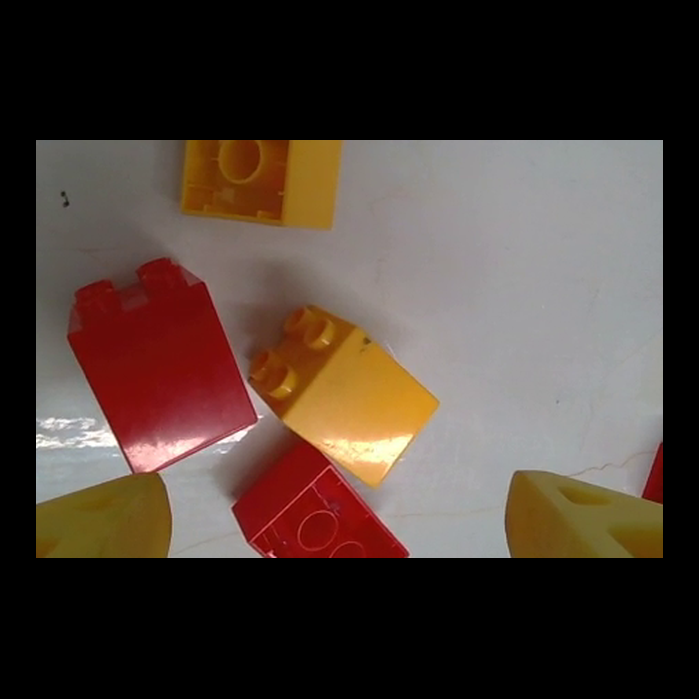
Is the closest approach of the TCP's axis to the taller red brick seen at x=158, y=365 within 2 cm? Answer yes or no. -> no
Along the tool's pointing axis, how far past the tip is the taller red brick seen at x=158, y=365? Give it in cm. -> ~3.4 cm
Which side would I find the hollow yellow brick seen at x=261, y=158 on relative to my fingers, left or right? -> left
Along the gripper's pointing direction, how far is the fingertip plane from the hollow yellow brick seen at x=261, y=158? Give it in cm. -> ~6.3 cm
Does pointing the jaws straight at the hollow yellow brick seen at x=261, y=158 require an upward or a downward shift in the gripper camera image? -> up
